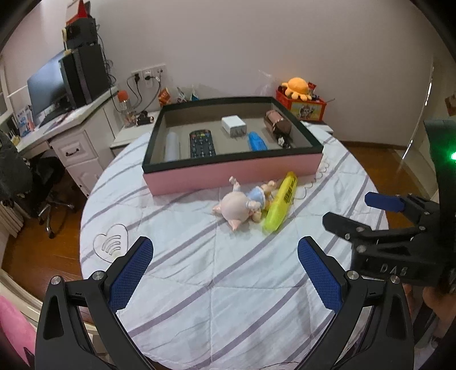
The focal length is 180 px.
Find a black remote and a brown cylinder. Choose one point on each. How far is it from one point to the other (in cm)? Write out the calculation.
Black remote: pixel (201, 140), depth ≈ 32.3 cm
Brown cylinder: pixel (278, 125), depth ≈ 33.1 cm
Gap in the image plane ≈ 15.7 cm
Depth gap = 33.1 - 32.3 = 0.8 cm
Total distance = √(gap in the image plane² + depth gap²) = √(15.7² + 0.8²) = 15.7 cm
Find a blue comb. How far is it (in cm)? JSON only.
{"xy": [257, 141], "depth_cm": 31.6}
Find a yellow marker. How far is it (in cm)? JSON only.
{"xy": [281, 206], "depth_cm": 22.0}
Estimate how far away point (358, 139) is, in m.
1.480
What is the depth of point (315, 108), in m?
1.001
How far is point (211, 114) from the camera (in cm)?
40.2
